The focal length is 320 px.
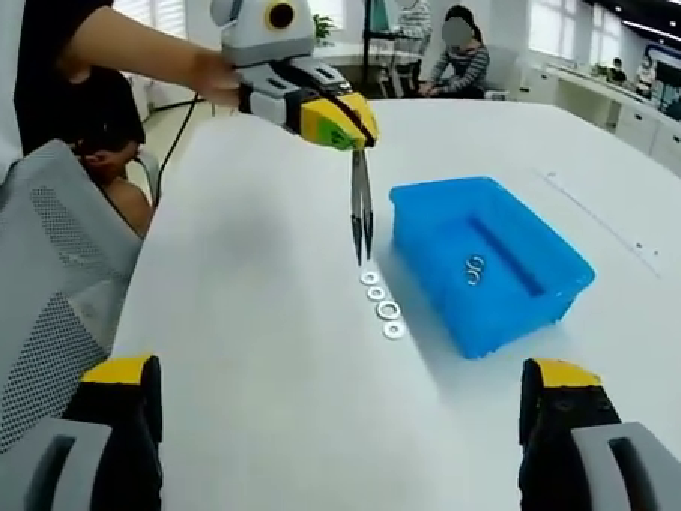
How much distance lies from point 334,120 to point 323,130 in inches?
0.41

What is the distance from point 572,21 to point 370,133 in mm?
6323

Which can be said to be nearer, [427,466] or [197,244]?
[427,466]

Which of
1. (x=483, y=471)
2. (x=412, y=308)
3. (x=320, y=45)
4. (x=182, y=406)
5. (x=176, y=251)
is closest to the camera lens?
(x=483, y=471)

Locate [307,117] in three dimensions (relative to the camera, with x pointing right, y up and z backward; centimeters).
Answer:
(-2.2, 8.8, -19.1)

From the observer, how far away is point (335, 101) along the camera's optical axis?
0.201 meters

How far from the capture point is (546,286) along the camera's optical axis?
0.237 m

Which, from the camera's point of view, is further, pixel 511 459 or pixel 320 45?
pixel 320 45

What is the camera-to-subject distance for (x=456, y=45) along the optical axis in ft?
5.758

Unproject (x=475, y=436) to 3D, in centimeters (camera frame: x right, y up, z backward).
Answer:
(8.2, -11.5, -16.1)

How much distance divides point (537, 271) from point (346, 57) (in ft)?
7.043

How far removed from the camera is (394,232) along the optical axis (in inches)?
11.76

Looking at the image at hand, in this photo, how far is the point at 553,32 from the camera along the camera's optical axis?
3.349 meters

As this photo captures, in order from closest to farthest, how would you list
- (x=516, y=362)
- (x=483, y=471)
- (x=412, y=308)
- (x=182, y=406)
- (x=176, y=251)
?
(x=483, y=471)
(x=182, y=406)
(x=516, y=362)
(x=412, y=308)
(x=176, y=251)

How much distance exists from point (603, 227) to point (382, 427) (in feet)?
1.250

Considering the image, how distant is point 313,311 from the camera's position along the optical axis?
244 millimetres

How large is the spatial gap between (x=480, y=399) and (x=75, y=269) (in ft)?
1.211

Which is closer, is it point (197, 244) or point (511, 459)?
point (511, 459)

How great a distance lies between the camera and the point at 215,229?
328mm

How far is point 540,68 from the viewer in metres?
2.297

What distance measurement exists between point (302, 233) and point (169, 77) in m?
0.218

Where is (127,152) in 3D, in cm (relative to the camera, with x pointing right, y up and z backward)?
(-66.9, 30.0, -78.9)

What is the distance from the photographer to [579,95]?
2.154 m
